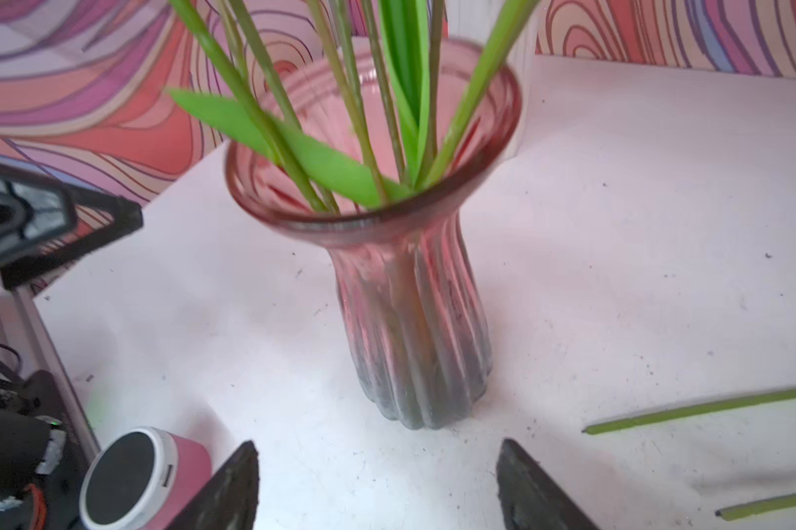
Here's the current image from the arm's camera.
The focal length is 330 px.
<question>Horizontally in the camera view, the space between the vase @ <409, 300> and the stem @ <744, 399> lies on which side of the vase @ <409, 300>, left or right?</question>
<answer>right</answer>
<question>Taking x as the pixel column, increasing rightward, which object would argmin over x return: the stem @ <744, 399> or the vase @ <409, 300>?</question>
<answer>the vase</answer>
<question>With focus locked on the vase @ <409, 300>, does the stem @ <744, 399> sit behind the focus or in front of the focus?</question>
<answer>behind the focus</answer>
